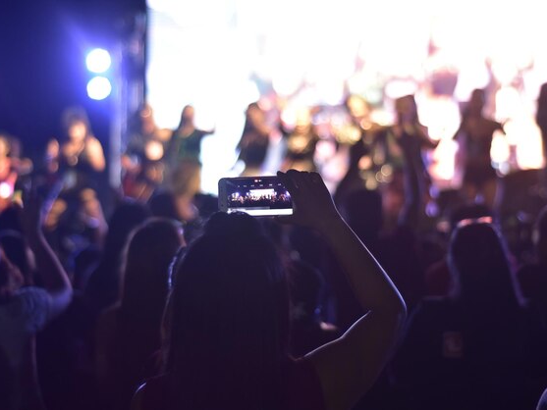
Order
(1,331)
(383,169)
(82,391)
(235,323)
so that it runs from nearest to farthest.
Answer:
1. (235,323)
2. (1,331)
3. (82,391)
4. (383,169)

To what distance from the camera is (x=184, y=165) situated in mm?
9136

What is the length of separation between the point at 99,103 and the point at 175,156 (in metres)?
3.21

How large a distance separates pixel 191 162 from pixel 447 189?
11.4ft

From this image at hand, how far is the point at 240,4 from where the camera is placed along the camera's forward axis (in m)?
11.8

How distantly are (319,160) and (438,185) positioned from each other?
5.92 feet

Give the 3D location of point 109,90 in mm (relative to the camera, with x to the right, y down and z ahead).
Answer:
(-2243, -1565, 10444)

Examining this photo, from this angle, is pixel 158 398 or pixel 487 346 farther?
pixel 487 346

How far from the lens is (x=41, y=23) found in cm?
1222

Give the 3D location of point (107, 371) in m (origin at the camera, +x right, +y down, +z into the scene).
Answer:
(-0.55, 0.55, 2.54)

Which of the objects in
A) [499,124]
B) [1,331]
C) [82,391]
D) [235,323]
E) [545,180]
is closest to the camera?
[235,323]

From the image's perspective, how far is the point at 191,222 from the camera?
8.38ft

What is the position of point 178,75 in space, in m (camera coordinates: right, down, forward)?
(-1.49, -2.03, 11.90)

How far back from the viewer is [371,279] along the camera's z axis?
1.67 m

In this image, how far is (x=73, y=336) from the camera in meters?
3.33

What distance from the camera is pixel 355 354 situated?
1635 millimetres

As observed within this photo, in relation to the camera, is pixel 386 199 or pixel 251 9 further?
pixel 251 9

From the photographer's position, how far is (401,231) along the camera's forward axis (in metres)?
3.58

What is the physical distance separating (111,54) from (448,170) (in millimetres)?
5283

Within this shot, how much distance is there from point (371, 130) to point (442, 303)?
5053 mm

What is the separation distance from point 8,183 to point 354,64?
5.65 m

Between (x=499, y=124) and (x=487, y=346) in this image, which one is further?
(x=499, y=124)

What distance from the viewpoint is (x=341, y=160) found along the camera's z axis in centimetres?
1159
